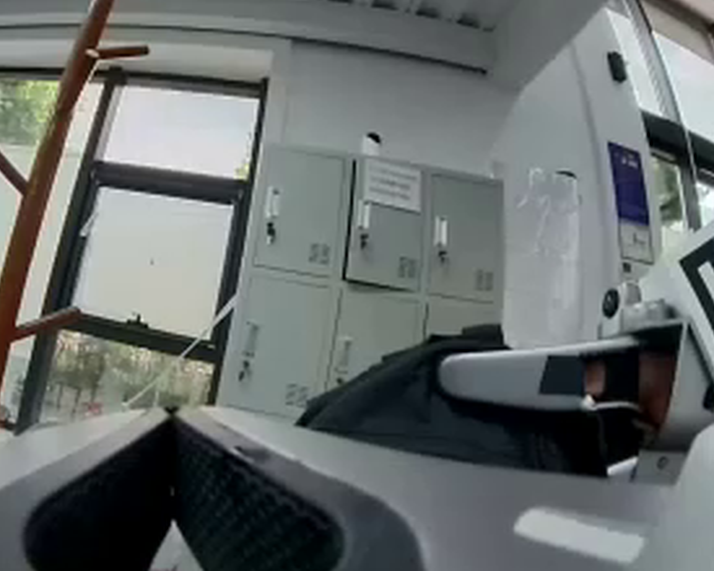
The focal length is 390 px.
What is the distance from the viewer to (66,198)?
172.3cm

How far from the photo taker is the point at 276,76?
6.195 ft

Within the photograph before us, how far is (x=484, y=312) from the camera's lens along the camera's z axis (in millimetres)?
1540

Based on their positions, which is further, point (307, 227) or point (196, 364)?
point (196, 364)

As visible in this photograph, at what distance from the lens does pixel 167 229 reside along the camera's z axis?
1910 millimetres

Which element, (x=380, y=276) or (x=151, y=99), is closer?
(x=380, y=276)

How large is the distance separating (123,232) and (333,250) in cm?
125.0

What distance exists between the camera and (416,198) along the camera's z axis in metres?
1.474

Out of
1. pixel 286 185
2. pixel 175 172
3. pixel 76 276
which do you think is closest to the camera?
pixel 286 185

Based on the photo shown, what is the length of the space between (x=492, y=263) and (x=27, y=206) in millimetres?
1510

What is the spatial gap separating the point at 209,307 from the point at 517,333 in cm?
151.1

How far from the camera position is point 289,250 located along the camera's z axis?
1307mm

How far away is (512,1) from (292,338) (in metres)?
2.157

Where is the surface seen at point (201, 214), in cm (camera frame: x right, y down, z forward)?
(-81.2, -37.8, 197.5)

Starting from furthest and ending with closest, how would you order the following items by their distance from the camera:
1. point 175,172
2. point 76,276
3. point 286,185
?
point 175,172
point 76,276
point 286,185

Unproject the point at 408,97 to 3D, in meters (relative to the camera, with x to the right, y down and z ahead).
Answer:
(0.341, -1.008, 2.136)

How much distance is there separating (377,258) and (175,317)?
112.8cm

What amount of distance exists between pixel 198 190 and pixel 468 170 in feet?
4.800

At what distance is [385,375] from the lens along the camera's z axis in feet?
0.756

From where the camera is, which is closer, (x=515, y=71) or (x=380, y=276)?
(x=380, y=276)

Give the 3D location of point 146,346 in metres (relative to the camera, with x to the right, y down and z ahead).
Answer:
(-1.034, 0.350, 1.821)

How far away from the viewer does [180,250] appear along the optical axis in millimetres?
1923

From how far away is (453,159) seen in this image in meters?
2.165
